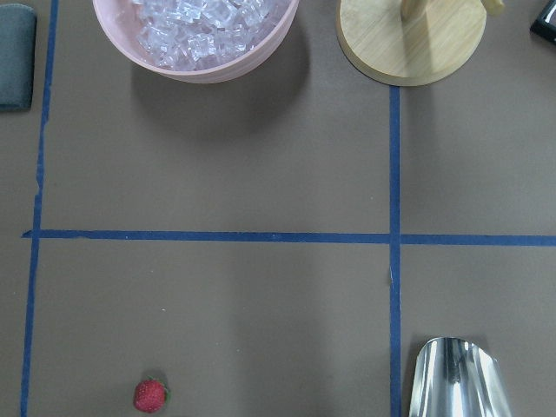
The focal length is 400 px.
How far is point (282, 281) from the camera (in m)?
0.416
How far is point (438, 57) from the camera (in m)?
0.402
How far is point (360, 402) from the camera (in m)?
0.394
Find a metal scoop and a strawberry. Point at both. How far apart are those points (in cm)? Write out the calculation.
Metal scoop: pixel (456, 381), depth ≈ 36.8 cm
Strawberry: pixel (151, 393), depth ≈ 40.1 cm
Gap in the image plane ≈ 29.1 cm
Depth gap = 40.1 − 36.8 = 3.3 cm
Total distance = √(gap in the image plane² + depth gap²) = √(29.1² + 3.3²) = 29.3 cm
